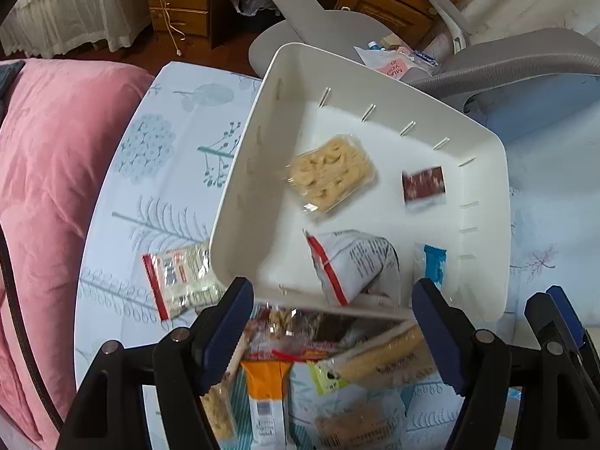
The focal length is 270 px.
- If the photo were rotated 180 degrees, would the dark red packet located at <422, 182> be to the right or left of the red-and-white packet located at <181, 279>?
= left
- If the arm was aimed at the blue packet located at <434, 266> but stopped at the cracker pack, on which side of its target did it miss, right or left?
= left
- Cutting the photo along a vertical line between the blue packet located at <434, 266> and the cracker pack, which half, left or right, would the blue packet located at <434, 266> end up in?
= right
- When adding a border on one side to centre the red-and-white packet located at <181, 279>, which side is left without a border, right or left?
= right
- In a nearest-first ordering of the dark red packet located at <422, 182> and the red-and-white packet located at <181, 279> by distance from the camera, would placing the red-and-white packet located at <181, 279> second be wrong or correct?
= wrong
